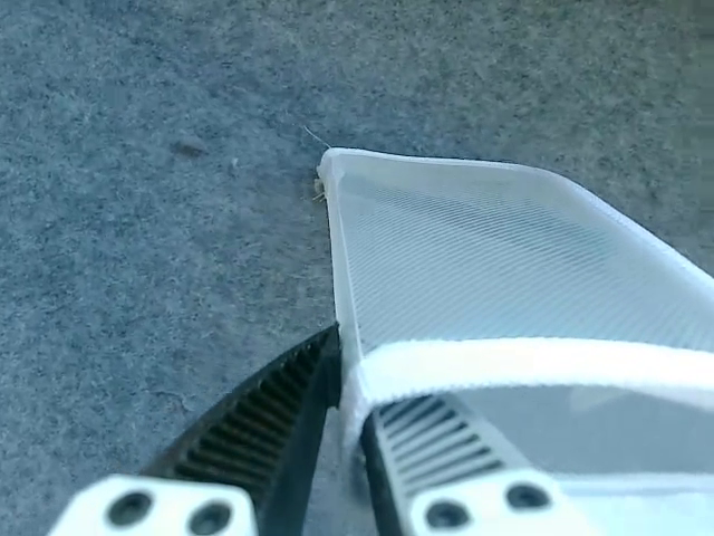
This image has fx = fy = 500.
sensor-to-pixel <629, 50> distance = 30.8 cm.
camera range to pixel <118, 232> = 28.2 cm.
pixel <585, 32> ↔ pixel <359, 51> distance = 13.9 cm.
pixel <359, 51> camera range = 30.3 cm.
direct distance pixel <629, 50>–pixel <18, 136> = 36.5 cm.
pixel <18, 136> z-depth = 28.8 cm.
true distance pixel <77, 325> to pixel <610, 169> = 31.3 cm.
